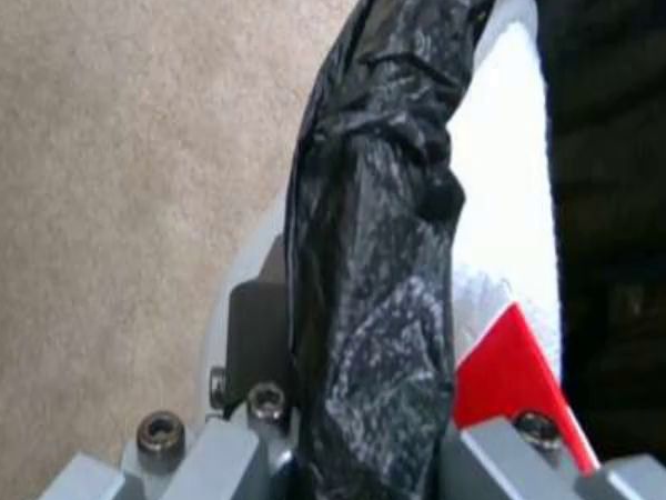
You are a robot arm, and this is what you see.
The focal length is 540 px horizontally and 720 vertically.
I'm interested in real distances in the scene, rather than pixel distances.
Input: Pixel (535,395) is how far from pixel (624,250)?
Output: Straight line: 8.6 cm.
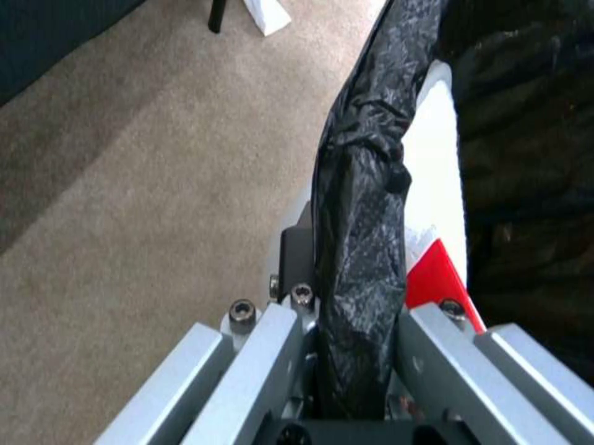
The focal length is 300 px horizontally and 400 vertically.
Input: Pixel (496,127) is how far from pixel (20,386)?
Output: Straight line: 49.1 cm.
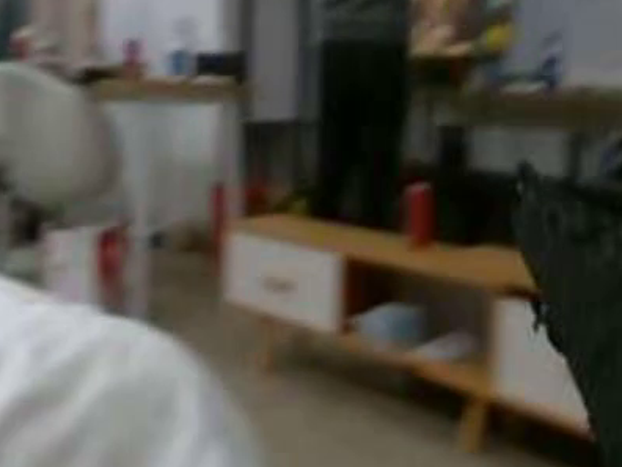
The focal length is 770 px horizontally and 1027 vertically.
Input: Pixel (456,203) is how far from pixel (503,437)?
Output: Straight line: 51.1 cm.
